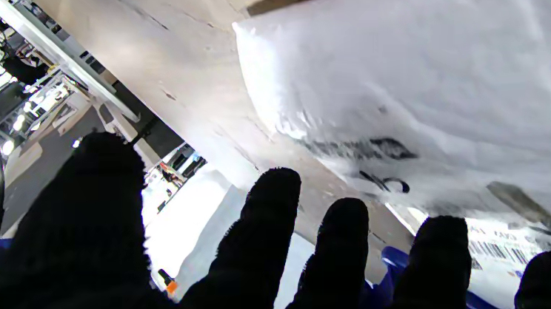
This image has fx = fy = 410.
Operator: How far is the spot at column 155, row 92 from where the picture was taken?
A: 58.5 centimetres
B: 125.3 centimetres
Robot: A
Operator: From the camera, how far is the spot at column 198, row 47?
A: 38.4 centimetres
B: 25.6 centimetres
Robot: B
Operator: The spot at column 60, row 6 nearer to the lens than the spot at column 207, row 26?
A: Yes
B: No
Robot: B
